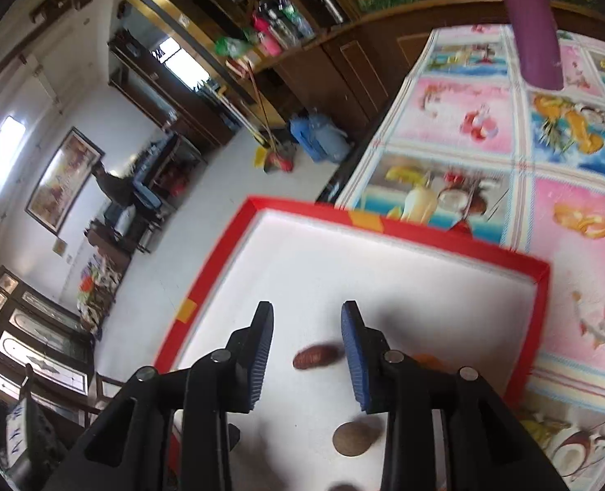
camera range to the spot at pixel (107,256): 324 cm.
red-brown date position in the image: (311,356)
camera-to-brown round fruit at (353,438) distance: 10 cm.
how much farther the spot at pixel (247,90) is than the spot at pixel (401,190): 147 cm.
